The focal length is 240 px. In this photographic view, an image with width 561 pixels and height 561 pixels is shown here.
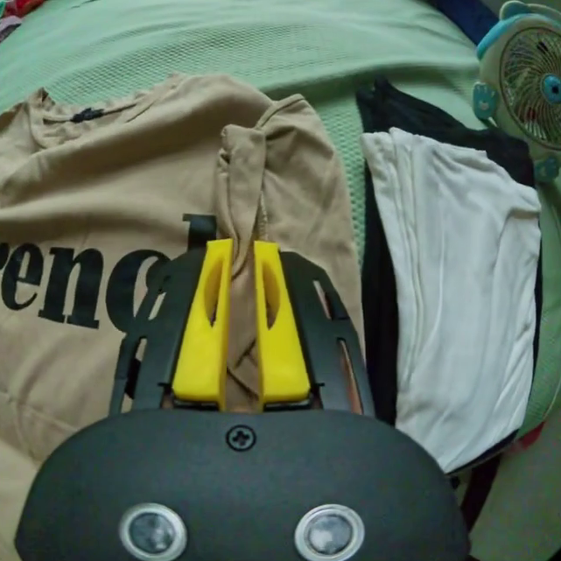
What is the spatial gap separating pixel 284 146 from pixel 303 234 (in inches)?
3.58

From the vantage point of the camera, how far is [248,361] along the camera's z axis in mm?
197

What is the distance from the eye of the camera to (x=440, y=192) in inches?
8.87

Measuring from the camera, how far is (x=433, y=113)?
0.871 ft

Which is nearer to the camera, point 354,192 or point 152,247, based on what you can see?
point 152,247

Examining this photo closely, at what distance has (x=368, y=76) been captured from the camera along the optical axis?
0.27 m

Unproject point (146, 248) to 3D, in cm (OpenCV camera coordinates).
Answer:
(-12.7, -2.8, 20.9)

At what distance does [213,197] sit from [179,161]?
0.06 meters

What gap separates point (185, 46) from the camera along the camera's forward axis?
256mm

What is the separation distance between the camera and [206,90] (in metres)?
0.21

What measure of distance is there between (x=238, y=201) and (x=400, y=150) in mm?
177

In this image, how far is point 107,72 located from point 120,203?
0.26 metres

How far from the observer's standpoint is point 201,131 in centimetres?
22.6

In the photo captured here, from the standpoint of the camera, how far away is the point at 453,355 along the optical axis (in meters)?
0.20

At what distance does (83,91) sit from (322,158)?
0.37 metres

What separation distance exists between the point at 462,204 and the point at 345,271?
7.00 inches

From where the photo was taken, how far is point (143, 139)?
0.684ft

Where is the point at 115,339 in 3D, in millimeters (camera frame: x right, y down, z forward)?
(-149, 58, 189)

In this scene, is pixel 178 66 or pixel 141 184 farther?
pixel 178 66

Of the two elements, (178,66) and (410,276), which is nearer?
(410,276)

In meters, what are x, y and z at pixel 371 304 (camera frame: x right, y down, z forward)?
(0.084, 0.022, 0.218)
